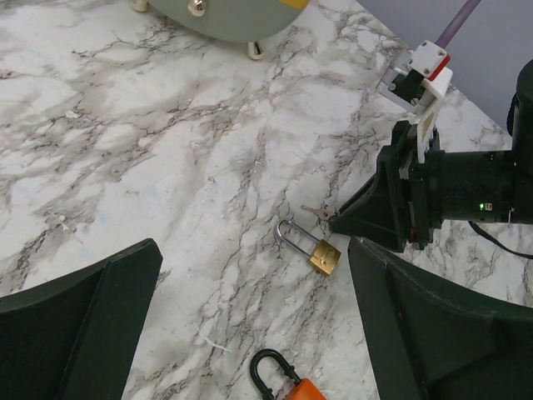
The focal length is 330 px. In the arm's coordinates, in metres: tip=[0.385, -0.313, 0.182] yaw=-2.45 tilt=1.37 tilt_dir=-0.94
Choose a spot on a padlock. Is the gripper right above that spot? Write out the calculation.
Padlock: at (325, 257)
Going straight down, the gripper lands at: (205, 308)
Offset right in the image ~ 0.114 m
Offset up in the image ~ 0.053 m
Image right, in the arm's axes = (cos(yaw), sin(yaw)) = (cos(-2.45), sin(-2.45)) = (-0.770, -0.638)
Image up, in the arm's axes = (-sin(yaw), cos(yaw)) = (0.638, -0.770)
Move = offset right * image right + offset up * image up = 0.114 * (-0.770, -0.638) + 0.053 * (0.638, -0.770) = (-0.054, -0.114) m
New position = tip + move = (0.385, -0.313) + (-0.054, -0.114) = (0.331, -0.427) m
Length of the move = sqrt((-0.054)**2 + (-0.114)**2) = 0.126 m
Lined up (within 0.02 m)? 0.126 >= 0.02, so no
